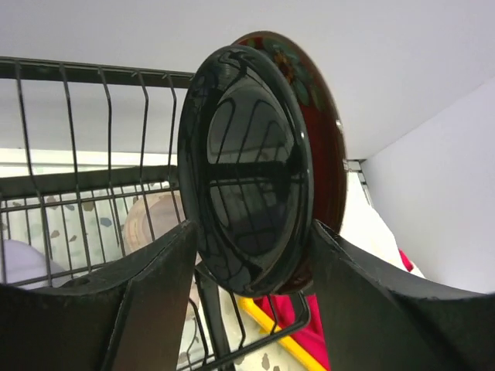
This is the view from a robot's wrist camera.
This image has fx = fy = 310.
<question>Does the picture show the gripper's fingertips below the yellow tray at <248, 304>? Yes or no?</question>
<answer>No.</answer>
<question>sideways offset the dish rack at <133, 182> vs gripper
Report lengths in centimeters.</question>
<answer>Just about 15.9 cm to the left.</answer>
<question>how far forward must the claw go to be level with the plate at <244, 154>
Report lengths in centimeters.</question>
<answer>I'd say 4.4 cm.</answer>
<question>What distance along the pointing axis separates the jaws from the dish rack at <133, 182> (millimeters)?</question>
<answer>Approximately 185 mm.</answer>
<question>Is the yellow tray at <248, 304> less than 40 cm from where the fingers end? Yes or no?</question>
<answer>yes</answer>
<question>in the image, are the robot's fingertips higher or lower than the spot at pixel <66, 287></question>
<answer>The robot's fingertips are higher in the image.</answer>
